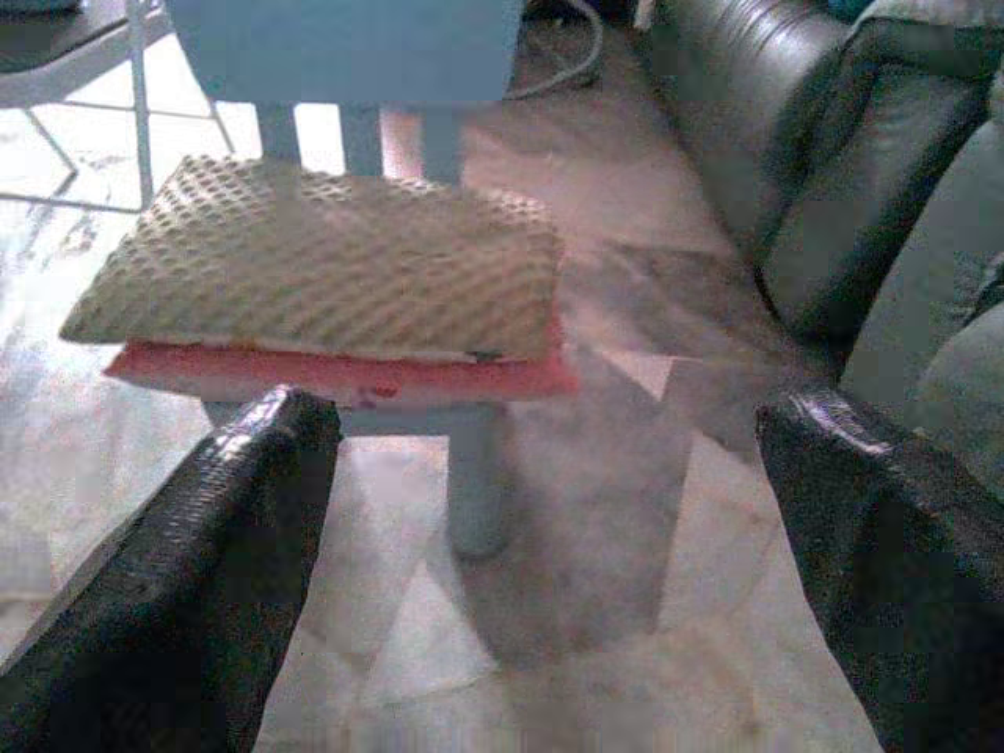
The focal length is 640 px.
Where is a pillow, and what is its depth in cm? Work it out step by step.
Position in the image: (262, 254)
Endpoints: (118, 248), (555, 272)
Apparent size = sqrt((555 - 118)**2 + (272 - 248)**2) = 438 px
Physical size ~ 39.3 cm
Depth = focal length * physical size / apparent size = 640 * 39.3 / 438 = 57.4 cm
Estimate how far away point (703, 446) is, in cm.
93.5
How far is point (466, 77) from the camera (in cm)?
65.0
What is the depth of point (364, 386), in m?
0.545
